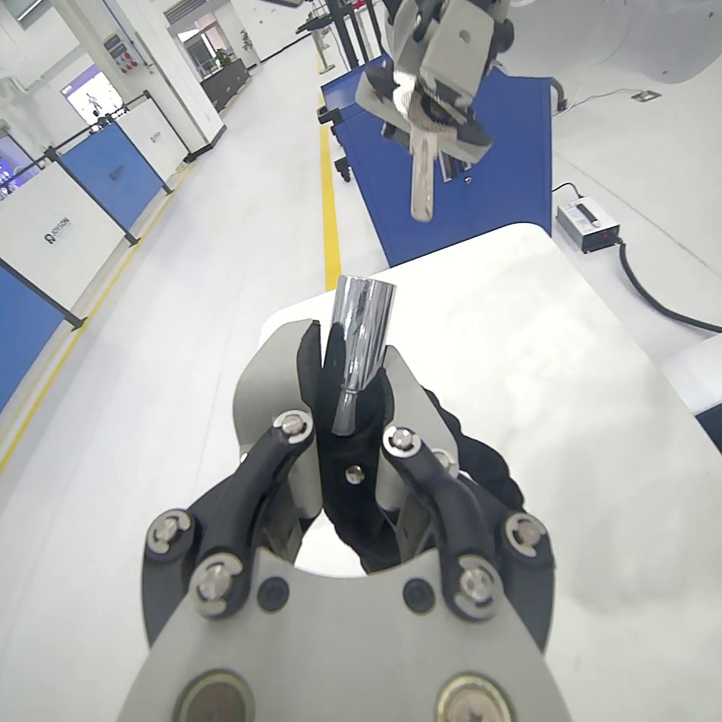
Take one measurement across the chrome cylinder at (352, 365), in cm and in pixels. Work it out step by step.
True size: about 5.0 cm
Edges: (341, 431), (367, 277)
Size in the image = sqrt((367 - 341)^2 + (431 - 277)^2) = 156 px
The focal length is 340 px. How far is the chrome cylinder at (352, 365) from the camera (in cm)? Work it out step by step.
Depth = focal length * true size / size in the image = 340 * 5.0 / 156 = 10.9 cm
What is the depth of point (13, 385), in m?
2.430
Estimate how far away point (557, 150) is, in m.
1.854
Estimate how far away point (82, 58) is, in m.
4.278
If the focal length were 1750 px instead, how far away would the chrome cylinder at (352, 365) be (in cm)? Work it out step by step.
Depth = focal length * true size / size in the image = 1750 * 5.0 / 156 = 56.1 cm
